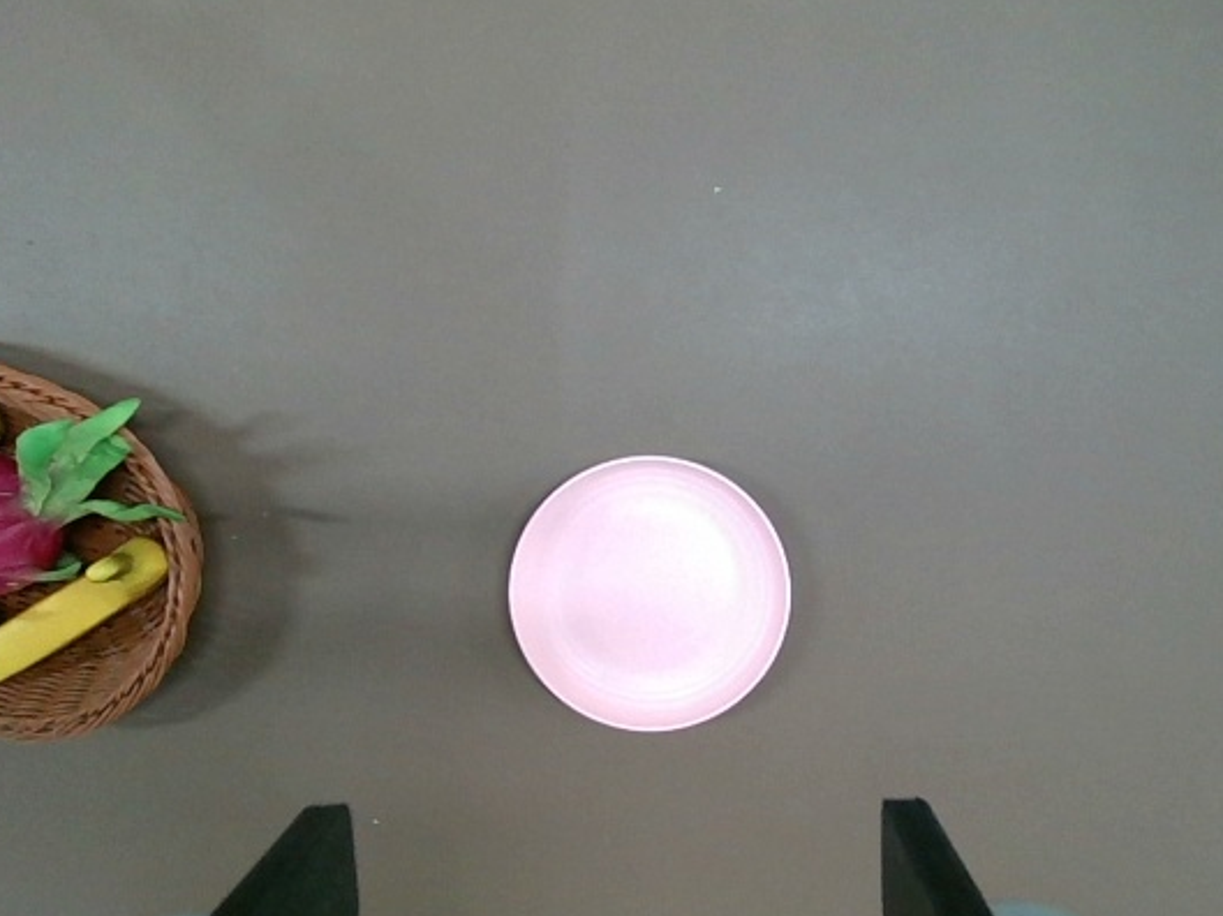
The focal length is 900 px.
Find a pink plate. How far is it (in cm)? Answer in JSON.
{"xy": [650, 597], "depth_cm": 64.3}
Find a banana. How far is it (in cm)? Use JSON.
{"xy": [61, 611], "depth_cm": 59.6}
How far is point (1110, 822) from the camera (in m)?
0.67
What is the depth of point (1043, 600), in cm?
64.8
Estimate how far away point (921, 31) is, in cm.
60.3
